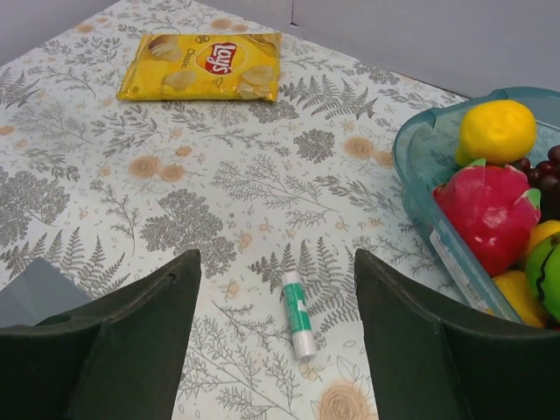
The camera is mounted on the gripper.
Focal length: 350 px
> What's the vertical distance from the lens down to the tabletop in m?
0.346
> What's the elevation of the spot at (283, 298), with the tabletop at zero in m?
0.000
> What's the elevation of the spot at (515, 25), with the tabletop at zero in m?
0.101
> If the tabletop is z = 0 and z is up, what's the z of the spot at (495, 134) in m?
0.088
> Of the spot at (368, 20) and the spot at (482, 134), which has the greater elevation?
spot at (482, 134)
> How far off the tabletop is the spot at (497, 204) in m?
0.089
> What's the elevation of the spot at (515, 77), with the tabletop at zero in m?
0.037
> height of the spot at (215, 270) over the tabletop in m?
0.000
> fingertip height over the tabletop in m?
0.210
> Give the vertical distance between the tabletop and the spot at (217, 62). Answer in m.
0.024
